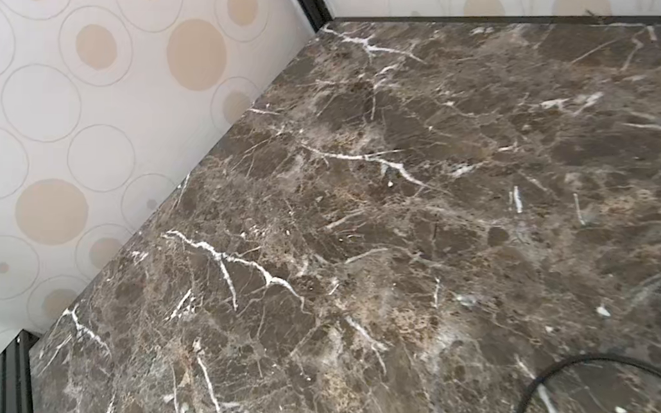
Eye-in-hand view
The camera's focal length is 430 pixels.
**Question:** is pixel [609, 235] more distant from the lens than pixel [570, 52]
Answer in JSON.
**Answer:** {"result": false}

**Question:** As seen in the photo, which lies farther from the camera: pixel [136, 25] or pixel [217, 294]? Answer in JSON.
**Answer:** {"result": "pixel [136, 25]"}

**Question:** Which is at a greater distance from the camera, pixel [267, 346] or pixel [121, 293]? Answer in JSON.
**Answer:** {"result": "pixel [121, 293]"}

